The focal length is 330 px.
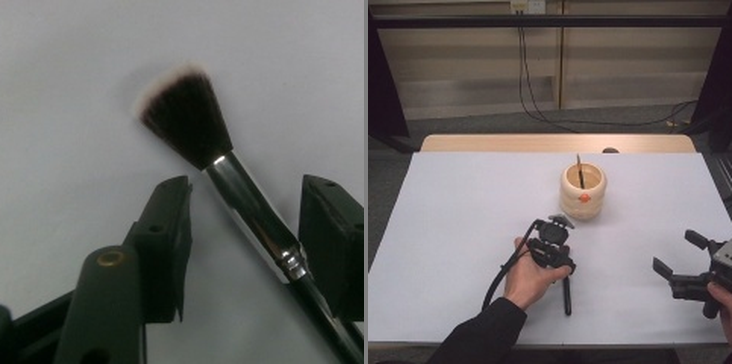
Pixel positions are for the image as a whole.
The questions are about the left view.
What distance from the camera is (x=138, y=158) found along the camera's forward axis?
0.111m

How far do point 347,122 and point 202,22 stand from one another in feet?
0.216

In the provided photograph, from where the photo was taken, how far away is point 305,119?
0.118 meters

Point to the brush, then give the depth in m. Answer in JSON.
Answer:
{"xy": [247, 204], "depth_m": 0.103}

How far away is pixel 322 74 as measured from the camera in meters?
0.120

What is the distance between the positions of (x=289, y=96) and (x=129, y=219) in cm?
7.2

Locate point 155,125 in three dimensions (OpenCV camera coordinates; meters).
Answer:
(-0.008, -0.018, 0.103)

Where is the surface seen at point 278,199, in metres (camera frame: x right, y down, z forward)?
(0.034, 0.006, 0.114)

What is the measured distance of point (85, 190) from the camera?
109 mm

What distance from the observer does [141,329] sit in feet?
0.172

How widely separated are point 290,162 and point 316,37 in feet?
0.167

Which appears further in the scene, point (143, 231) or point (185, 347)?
point (185, 347)

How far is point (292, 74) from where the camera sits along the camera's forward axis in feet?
0.391

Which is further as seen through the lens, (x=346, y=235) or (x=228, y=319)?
(x=228, y=319)

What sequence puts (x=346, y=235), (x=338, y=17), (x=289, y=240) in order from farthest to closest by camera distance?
(x=338, y=17), (x=289, y=240), (x=346, y=235)

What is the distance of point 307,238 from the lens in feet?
0.323

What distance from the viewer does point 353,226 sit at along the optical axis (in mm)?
67

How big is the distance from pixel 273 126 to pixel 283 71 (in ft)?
0.070
